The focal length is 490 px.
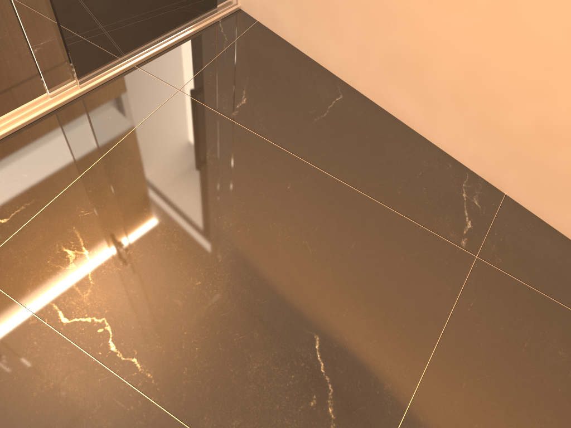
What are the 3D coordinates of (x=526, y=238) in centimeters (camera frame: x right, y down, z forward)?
(89, 9, 183)

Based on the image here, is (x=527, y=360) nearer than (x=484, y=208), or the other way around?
(x=527, y=360)

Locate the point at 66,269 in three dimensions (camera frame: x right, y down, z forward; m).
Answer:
(-0.69, 0.18, 1.57)

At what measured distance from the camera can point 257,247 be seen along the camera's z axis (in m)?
1.69

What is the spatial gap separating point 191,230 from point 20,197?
59 centimetres

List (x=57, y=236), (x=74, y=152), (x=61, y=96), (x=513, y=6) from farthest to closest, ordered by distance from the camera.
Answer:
1. (x=61, y=96)
2. (x=74, y=152)
3. (x=57, y=236)
4. (x=513, y=6)

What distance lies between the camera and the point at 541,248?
1814 millimetres

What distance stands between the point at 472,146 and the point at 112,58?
1.46m

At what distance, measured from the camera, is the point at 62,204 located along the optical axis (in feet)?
5.55

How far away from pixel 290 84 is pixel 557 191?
1124 millimetres

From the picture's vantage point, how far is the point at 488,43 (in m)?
1.62

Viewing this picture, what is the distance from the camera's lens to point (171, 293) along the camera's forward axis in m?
1.56

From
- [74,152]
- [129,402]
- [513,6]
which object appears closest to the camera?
[129,402]

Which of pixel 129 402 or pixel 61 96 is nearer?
pixel 129 402

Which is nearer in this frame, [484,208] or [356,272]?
[356,272]

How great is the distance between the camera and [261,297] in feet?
5.22

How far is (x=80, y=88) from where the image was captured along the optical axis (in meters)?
1.96

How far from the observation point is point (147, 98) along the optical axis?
199 centimetres

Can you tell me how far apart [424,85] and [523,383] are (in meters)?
1.10

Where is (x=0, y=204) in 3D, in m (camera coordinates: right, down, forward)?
(-0.96, -0.03, 1.67)

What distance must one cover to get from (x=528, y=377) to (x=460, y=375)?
0.22 meters

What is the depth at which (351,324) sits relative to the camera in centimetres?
157

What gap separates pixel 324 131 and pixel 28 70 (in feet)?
4.02
